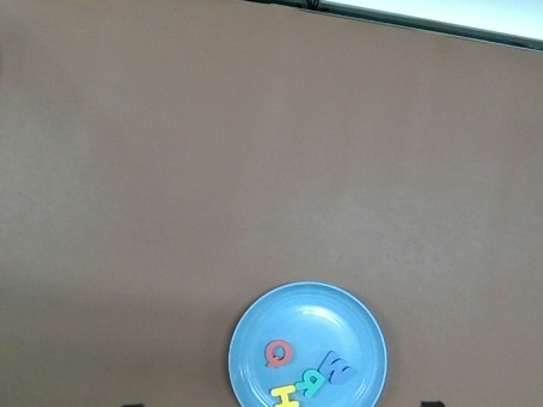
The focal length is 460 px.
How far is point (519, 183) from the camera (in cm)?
62.1
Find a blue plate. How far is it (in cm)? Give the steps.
Pixel: (307, 348)
Endpoints: (229, 362), (386, 362)
Size in pixels = 386 − 229 = 157 px
True size ≈ 19.7 cm
Distance = focal length × true size ÷ size in pixels = 460 × 19.7 ÷ 157 = 57.7 cm
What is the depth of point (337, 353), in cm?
59.2
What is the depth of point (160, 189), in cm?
60.8
